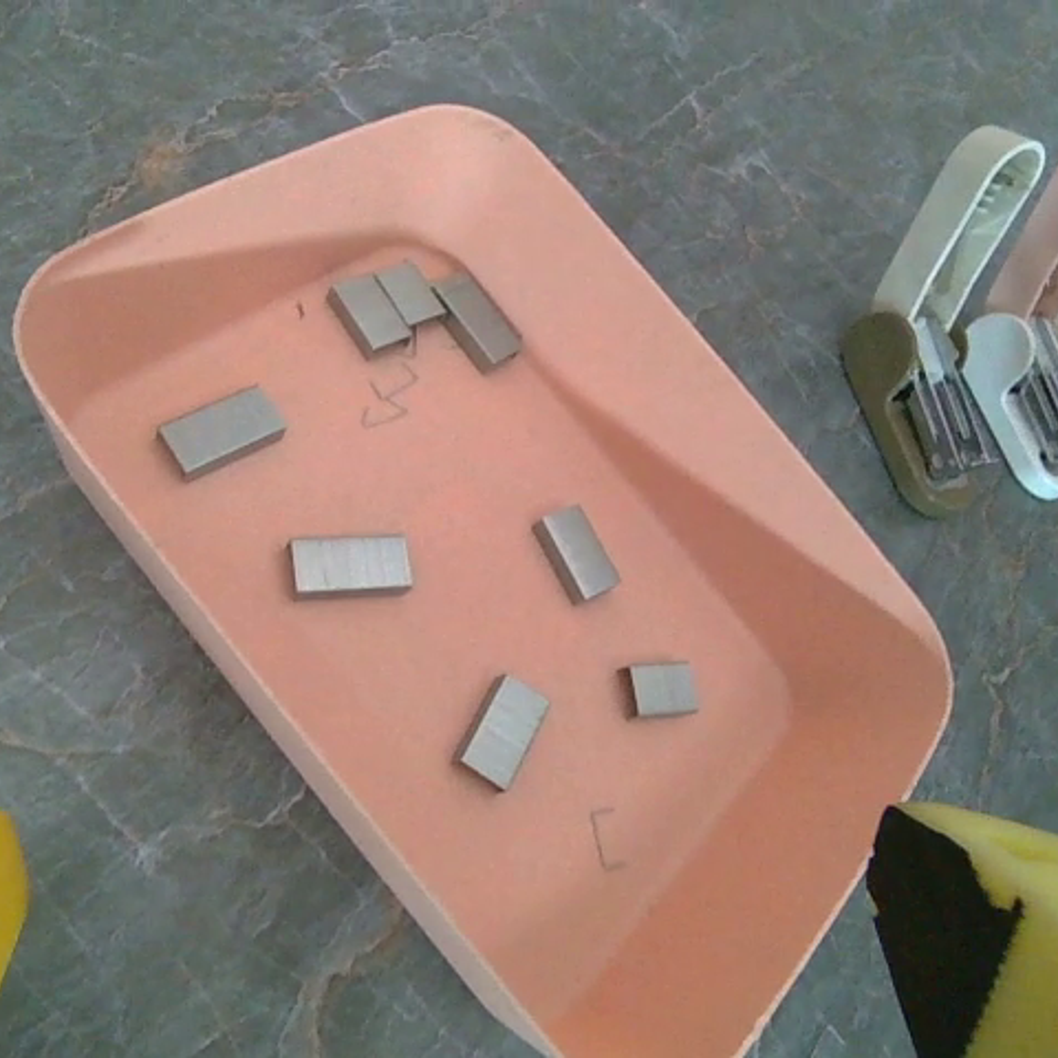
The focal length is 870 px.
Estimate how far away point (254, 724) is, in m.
0.178
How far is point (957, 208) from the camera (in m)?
0.250
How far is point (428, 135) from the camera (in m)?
0.202
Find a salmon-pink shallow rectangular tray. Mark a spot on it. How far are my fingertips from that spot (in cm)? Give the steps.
Where the fingertips would meet: at (443, 852), depth ≈ 9.4 cm
Salmon-pink shallow rectangular tray: at (631, 902), depth ≈ 19.2 cm
Ahead = object depth - fingertip depth = 19.2 - 9.4 = 9.8 cm
Right of the fingertips ≈ 4.3 cm
Down from the fingertips ≈ 4.8 cm
Straight-line distance = √(ahead² + right² + down²) = √(9.8² + 4.3² + 4.8²) = 11.7 cm
